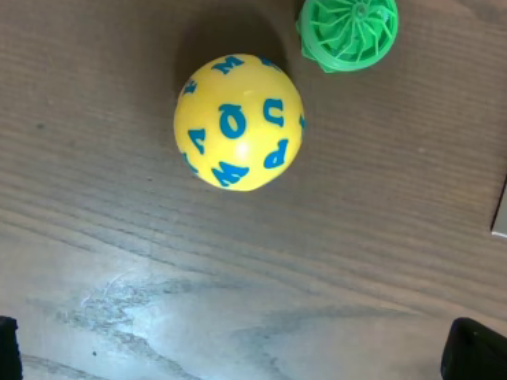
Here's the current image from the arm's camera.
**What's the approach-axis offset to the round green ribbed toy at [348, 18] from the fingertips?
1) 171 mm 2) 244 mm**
1

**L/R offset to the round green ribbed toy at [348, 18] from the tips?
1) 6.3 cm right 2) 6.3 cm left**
1

